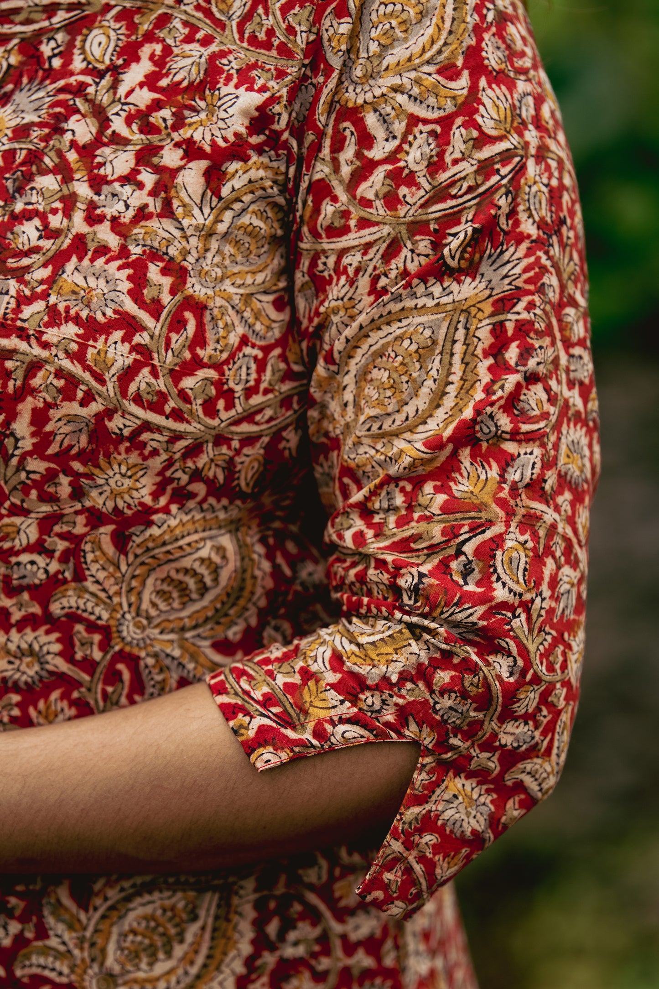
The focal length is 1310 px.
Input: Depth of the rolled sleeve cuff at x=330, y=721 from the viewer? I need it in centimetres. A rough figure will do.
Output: Looks like 60 centimetres.
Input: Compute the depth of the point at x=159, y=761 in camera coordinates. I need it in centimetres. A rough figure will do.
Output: The depth is 61 centimetres.
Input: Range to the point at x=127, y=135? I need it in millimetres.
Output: Close to 615 millimetres.
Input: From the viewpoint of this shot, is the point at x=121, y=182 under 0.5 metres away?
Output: Nope
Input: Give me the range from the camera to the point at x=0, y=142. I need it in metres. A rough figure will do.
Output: 0.63 metres, roughly.
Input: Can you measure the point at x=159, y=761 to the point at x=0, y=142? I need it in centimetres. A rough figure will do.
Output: Looks like 30 centimetres.
